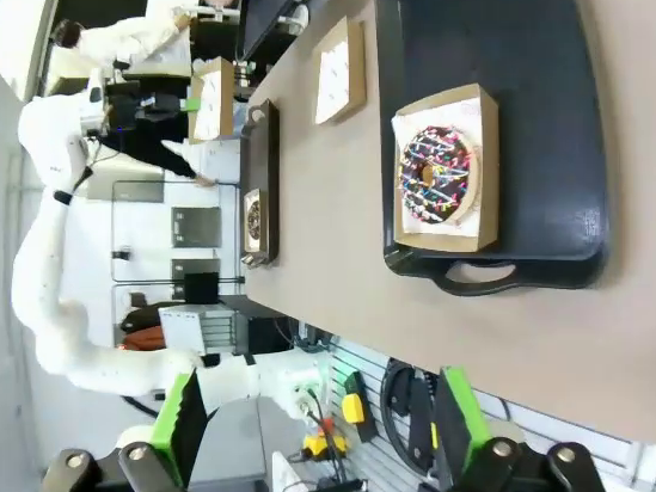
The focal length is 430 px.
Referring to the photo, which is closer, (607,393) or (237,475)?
(607,393)

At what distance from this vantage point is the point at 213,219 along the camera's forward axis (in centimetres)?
450.5

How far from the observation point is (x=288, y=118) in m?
0.90

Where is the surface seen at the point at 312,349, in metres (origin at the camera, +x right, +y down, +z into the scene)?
(-0.039, 0.266, 1.096)

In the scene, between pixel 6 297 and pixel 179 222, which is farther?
pixel 179 222

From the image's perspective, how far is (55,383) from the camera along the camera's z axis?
148.52 inches

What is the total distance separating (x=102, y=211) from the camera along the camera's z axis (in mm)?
4015

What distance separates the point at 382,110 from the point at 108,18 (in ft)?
15.24

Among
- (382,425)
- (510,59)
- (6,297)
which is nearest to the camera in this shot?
(510,59)

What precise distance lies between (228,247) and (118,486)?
4620 millimetres

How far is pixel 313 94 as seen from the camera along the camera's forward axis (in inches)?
28.84

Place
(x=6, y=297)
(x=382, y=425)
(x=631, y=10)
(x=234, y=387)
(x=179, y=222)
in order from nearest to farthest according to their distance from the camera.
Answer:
(x=631, y=10)
(x=382, y=425)
(x=234, y=387)
(x=6, y=297)
(x=179, y=222)

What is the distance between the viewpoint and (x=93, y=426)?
392.8cm

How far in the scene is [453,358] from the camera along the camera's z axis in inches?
16.97

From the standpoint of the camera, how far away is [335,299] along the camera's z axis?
0.70 metres

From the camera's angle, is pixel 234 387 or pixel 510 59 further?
pixel 234 387

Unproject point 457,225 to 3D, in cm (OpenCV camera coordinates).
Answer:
(11.6, -1.9, 37.7)

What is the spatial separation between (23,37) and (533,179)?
16.062 feet

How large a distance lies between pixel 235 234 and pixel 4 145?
8.518ft

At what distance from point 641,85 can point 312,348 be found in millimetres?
975

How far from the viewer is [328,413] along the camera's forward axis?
101.9 centimetres

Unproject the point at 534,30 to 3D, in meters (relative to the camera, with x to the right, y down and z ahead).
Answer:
(0.180, -0.187, 0.314)

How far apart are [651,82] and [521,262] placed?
18.3cm
